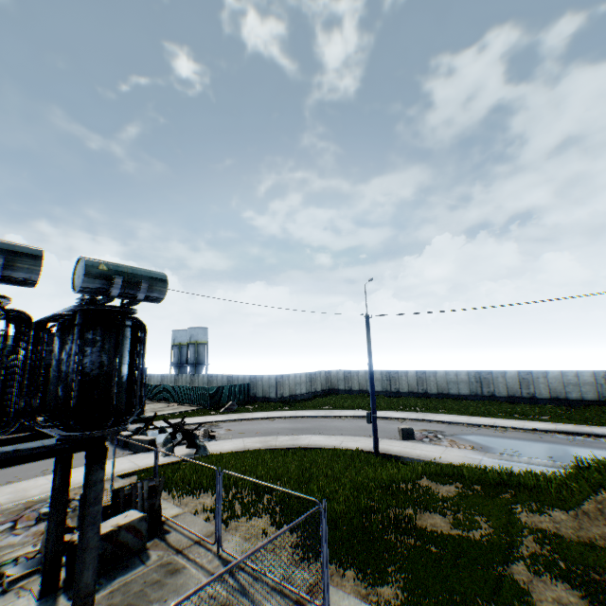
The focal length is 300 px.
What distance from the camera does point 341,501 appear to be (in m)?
10.2

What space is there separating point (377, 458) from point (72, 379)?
1428cm

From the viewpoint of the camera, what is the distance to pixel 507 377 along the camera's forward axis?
33.6m

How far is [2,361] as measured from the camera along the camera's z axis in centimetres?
549

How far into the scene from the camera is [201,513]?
1109 centimetres

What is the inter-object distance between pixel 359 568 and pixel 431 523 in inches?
131

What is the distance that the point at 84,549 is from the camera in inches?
243

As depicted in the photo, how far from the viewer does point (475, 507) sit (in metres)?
9.88

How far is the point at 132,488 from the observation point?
10.1m

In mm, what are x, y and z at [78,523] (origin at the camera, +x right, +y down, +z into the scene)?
(-7671, 7510, 10336)

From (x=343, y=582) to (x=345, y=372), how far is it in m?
39.6

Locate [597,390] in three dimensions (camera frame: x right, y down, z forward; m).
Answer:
(28.32, 8.41, 29.09)

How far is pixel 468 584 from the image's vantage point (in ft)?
22.3

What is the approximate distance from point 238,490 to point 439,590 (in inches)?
324

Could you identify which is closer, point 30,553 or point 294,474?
point 30,553

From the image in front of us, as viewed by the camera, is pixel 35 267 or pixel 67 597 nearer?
pixel 35 267

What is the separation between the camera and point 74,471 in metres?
15.5

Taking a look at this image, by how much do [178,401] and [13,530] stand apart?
31.4 meters

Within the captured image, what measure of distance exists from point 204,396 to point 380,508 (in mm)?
31063

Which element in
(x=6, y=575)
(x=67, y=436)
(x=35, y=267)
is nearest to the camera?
(x=35, y=267)

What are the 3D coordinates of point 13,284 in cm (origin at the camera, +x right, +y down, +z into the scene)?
(-529, -34, 554)

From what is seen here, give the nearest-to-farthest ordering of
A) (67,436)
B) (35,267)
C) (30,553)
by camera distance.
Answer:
1. (35,267)
2. (67,436)
3. (30,553)

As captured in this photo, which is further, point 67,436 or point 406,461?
point 406,461
